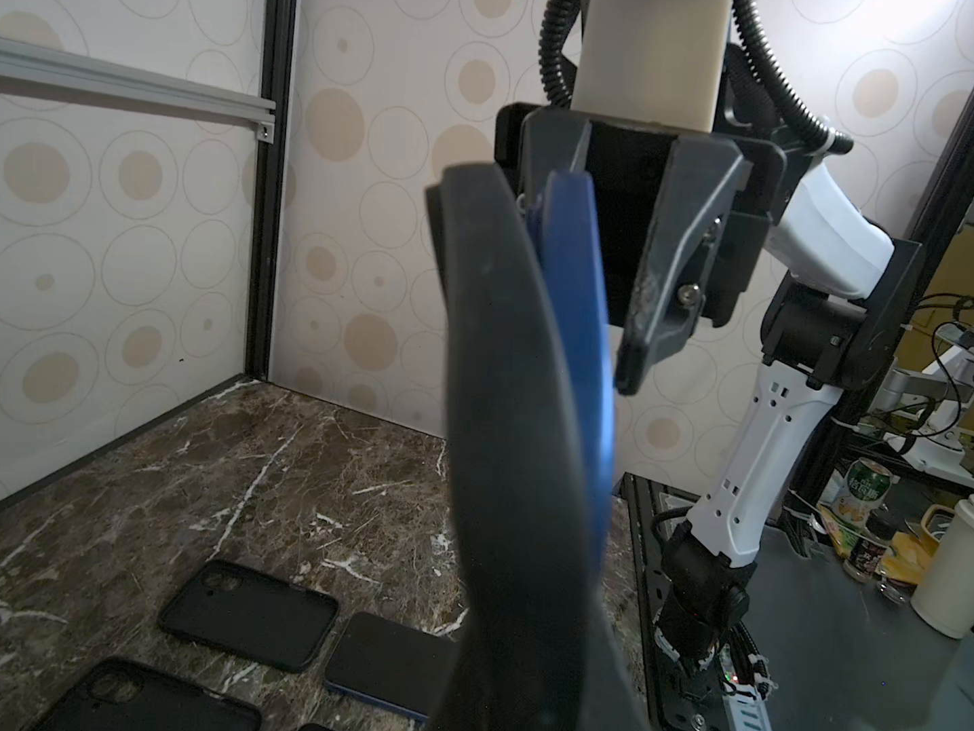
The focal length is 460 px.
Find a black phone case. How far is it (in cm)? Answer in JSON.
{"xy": [235, 609], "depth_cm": 44.6}
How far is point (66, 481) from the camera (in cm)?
52.9
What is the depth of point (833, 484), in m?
0.92
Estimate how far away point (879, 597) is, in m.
0.70
